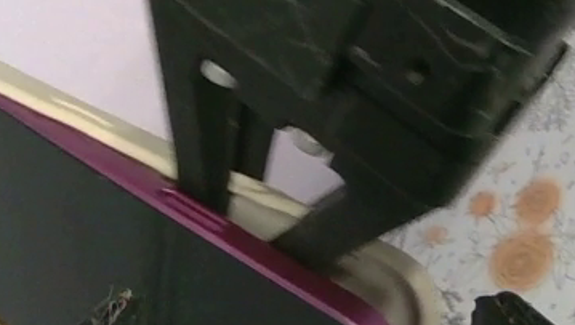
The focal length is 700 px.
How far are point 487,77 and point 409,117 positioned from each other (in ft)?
0.046

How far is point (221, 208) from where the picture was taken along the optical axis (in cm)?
15.3

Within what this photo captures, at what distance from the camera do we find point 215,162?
0.146 m

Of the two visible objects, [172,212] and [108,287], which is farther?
[108,287]

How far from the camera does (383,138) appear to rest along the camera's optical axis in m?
0.095

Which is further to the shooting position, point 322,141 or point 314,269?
point 314,269

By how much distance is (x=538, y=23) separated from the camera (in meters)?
0.101

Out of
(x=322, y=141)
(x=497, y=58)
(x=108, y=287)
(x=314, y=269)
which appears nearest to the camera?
(x=497, y=58)

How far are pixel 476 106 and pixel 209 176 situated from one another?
0.077 meters

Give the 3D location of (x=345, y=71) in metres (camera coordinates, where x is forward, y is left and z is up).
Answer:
(0.093, -0.008, 0.012)

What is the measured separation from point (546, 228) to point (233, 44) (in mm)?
348

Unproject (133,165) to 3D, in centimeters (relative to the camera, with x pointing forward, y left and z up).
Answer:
(15.7, 3.4, 0.0)

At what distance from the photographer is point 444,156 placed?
3.53 inches

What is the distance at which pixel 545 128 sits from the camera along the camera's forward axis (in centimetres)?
45.3

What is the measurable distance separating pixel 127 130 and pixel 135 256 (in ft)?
0.096

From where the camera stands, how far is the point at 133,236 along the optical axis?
0.155 metres

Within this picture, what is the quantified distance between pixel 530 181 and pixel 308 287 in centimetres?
33.6

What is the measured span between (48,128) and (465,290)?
0.310 meters

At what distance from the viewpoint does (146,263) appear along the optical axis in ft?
0.508

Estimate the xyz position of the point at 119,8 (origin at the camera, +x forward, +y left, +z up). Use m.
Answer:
(0.427, 0.105, 0.096)

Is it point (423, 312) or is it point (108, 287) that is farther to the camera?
point (108, 287)

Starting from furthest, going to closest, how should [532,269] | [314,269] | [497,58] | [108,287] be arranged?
[532,269] → [108,287] → [314,269] → [497,58]

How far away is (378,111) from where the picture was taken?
9.3cm
